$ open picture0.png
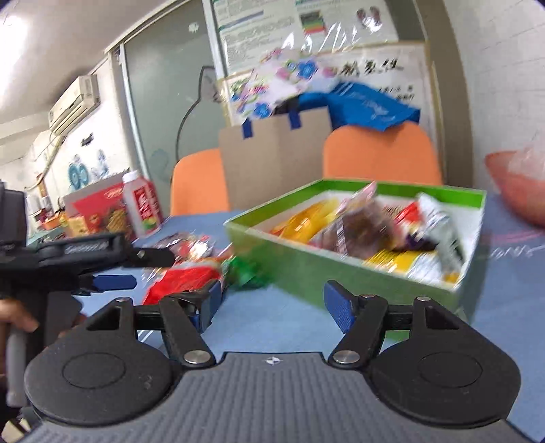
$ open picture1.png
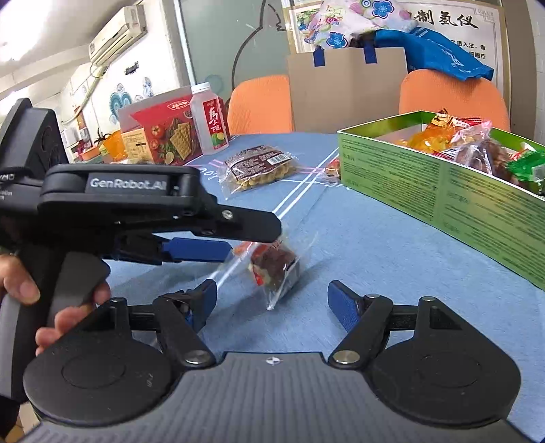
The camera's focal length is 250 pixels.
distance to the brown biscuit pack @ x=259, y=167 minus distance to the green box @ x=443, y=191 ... 155mm
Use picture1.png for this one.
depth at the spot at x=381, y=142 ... 218mm
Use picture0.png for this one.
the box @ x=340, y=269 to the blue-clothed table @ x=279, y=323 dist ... 84mm
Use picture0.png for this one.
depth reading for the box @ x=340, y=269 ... 184mm
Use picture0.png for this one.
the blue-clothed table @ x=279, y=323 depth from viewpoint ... 225mm
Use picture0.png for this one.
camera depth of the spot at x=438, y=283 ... 126mm
